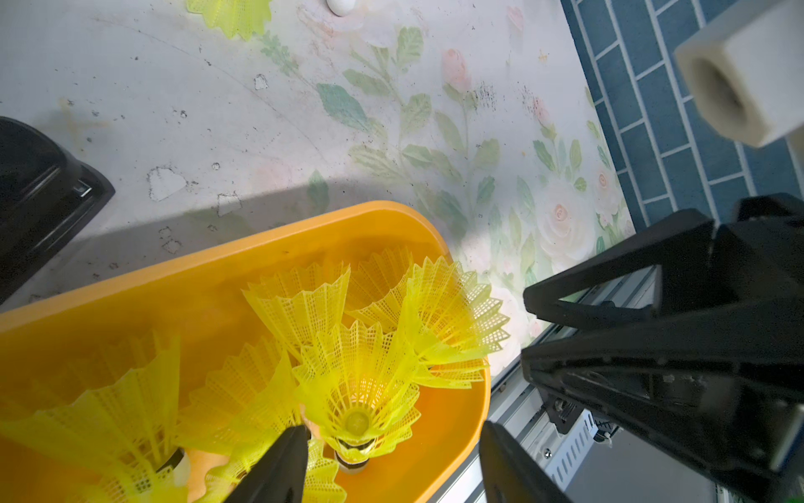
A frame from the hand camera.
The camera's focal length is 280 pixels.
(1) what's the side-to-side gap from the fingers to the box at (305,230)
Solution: Left: 1.8 inches
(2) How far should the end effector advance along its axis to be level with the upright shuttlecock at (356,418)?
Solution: 1.5 inches
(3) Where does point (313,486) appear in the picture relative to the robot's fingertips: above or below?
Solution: Below
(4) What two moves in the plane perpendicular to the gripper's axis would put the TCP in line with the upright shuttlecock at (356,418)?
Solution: Left: 0.8 inches, down: 1.9 inches
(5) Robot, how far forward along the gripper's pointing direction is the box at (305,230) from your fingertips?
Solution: 3.0 inches
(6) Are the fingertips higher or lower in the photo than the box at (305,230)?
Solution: Lower
